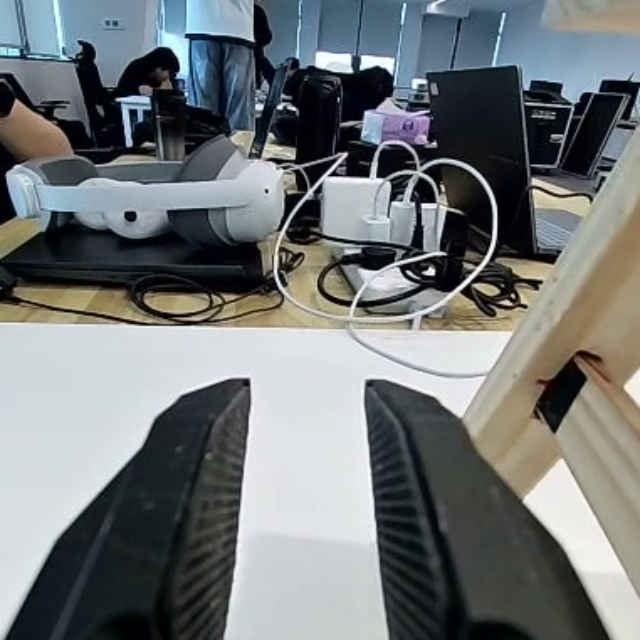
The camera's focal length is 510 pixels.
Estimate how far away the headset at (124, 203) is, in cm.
56.6
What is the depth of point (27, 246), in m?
0.579
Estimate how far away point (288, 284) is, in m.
0.579
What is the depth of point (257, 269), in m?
0.554
